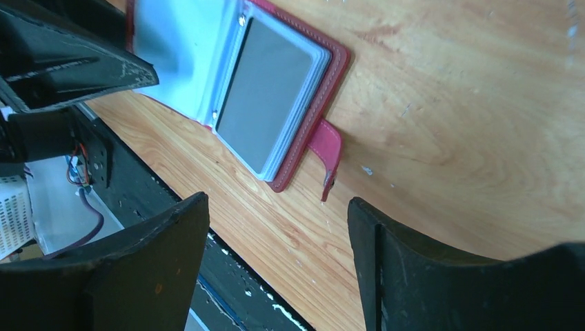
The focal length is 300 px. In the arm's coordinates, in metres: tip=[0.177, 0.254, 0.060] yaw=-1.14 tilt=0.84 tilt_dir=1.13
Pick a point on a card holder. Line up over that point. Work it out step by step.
Card holder: at (250, 69)
Spot straight below the gripper: (323, 176)
Gap right in the picture ≈ -0.048 m
Gap up in the picture ≈ 0.065 m
Picture right, in the arm's axes = (cos(yaw), sin(yaw)) = (cos(-1.14), sin(-1.14)) = (0.418, -0.909)
Picture up, in the arm's axes = (-sin(yaw), cos(yaw)) = (0.909, 0.418)
Move = gap right × picture right + gap up × picture up = -0.048 × (0.418, -0.909) + 0.065 × (0.909, 0.418) = (0.039, 0.071) m
Goal = tip + move = (0.177, 0.254) + (0.039, 0.071) = (0.216, 0.325) m
Distance to move = √(0.039² + 0.071²) = 0.081 m
Lined up already (within 0.02 m)? 0.081 ≥ 0.02, so no
